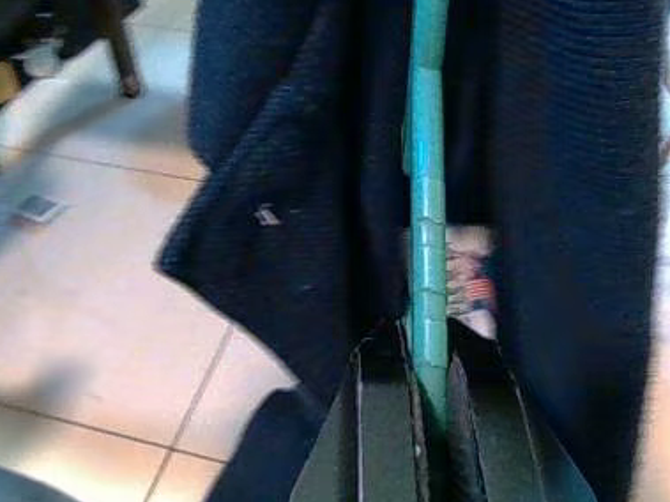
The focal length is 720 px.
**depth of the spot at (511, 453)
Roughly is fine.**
The spot at (511, 453) sits about 7 cm away.

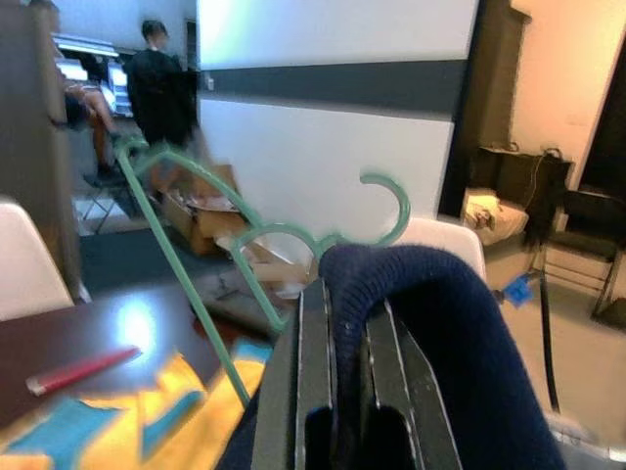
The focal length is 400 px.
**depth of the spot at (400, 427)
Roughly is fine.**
The spot at (400, 427) sits about 6 cm away.

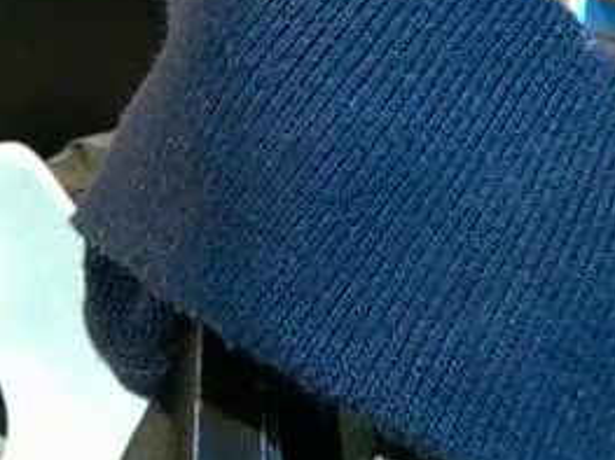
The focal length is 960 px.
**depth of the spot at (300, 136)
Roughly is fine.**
The spot at (300, 136) sits about 7 cm away.

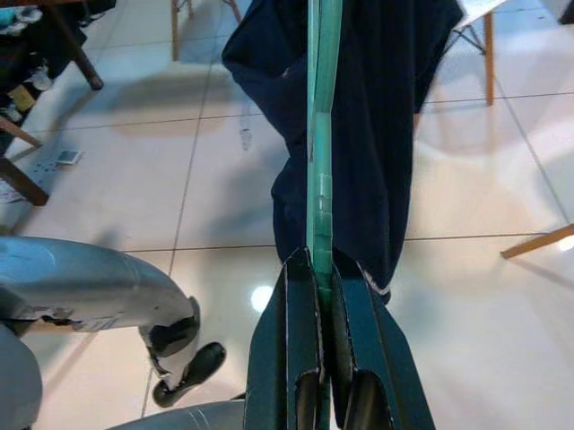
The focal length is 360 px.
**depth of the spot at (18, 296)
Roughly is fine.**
The spot at (18, 296) sits about 33 cm away.

